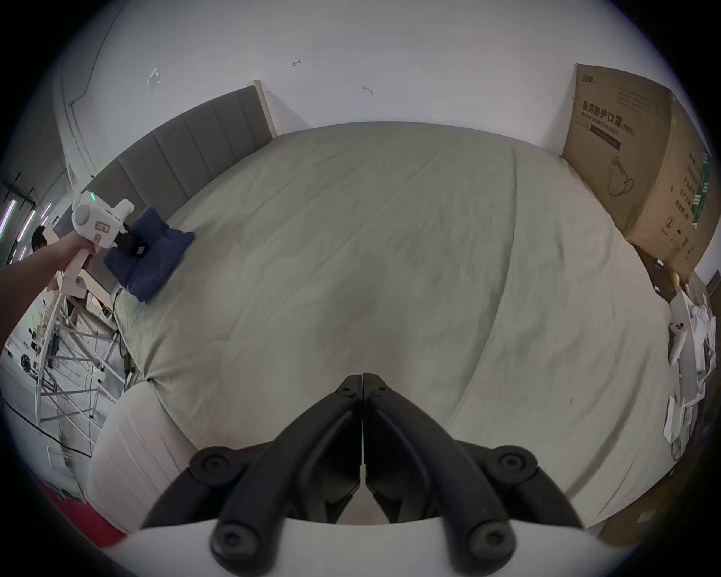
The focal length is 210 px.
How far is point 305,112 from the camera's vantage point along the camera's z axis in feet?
2.769

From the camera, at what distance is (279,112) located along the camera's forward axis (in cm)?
86.1

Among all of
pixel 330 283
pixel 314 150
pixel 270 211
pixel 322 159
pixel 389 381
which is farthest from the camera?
pixel 314 150

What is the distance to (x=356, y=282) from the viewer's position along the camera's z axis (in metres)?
0.264

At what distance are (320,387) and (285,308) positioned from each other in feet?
0.361

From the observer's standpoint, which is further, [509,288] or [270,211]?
[270,211]

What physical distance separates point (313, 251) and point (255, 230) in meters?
0.155

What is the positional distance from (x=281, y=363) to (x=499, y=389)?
232 millimetres

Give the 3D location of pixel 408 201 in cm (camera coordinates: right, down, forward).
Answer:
(8.3, -15.2, 34.8)

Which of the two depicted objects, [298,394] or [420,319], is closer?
[298,394]

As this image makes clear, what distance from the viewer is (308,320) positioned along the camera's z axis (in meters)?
0.243

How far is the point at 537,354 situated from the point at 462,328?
3.82 inches

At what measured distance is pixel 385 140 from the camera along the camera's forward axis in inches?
22.86

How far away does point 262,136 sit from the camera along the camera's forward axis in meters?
0.877

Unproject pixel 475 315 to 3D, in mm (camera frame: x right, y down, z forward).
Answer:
(129, 30, 215)

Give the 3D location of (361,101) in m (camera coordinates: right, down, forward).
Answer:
(0.003, -0.872, 0.742)

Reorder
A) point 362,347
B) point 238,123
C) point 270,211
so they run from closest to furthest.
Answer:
1. point 362,347
2. point 270,211
3. point 238,123

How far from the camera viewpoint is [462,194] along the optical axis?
1.143 ft

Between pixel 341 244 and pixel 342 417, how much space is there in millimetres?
260

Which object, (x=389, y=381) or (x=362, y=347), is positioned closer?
(x=389, y=381)

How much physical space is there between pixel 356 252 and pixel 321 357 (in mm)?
149

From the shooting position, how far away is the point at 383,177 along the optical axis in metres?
0.414

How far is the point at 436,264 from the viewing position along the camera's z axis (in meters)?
0.262
